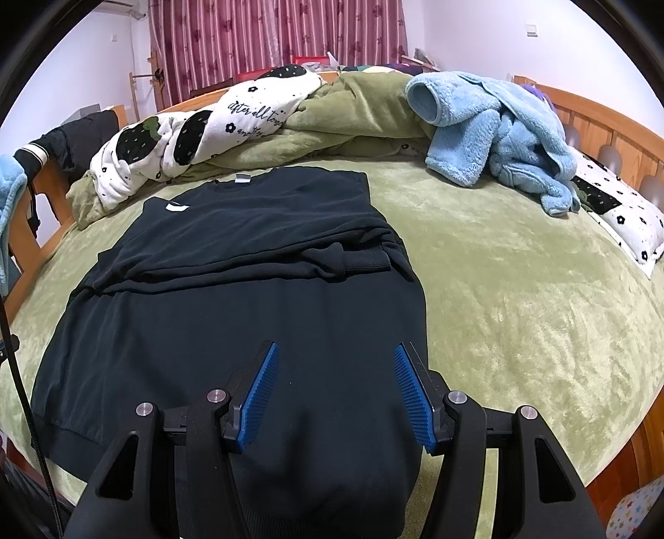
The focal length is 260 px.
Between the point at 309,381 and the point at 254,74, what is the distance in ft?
7.735

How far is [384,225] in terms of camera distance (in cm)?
29.4

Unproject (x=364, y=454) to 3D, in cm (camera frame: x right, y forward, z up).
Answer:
(1.9, 14.3, -11.5)

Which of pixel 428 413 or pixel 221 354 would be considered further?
pixel 221 354

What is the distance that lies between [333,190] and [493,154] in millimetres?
409

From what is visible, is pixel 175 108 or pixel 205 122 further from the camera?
pixel 175 108

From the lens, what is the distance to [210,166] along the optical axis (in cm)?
59.7

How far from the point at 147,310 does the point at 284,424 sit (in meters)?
0.229

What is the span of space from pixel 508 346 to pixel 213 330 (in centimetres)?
29.0

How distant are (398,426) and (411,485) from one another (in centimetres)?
4.7

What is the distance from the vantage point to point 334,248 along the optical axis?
0.276 m

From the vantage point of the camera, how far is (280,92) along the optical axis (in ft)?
1.668

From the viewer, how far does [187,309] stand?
256 mm

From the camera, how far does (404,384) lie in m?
0.099

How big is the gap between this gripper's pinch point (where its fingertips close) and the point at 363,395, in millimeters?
72

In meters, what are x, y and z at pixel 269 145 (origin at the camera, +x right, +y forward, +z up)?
(-0.169, 0.559, 0.342)

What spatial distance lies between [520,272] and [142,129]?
3.081ft

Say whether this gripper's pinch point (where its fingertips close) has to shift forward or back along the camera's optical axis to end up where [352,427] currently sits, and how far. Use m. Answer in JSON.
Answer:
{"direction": "forward", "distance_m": 0.030}

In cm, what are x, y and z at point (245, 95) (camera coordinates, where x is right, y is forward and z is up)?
(-23.4, 49.0, 47.4)

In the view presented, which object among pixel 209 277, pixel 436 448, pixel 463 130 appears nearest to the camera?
pixel 436 448

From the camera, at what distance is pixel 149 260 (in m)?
0.290

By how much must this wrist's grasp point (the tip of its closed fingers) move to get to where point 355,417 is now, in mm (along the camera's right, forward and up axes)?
(12, 36, -61)

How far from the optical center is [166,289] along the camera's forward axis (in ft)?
0.915

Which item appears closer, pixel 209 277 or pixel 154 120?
pixel 209 277

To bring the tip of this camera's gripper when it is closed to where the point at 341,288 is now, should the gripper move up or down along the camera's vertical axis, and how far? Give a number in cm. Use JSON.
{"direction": "up", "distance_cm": 3.1}

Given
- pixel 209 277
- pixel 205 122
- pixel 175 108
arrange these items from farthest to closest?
pixel 175 108 → pixel 205 122 → pixel 209 277

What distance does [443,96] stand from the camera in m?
0.375
